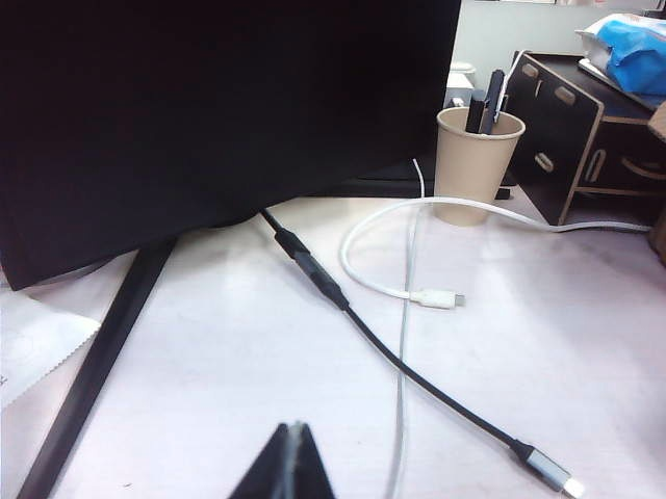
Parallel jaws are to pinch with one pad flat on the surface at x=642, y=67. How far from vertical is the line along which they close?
81°
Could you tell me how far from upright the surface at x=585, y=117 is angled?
1°
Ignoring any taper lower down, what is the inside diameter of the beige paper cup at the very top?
6 cm
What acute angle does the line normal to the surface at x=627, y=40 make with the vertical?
40°
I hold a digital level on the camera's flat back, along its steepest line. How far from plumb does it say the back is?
34°
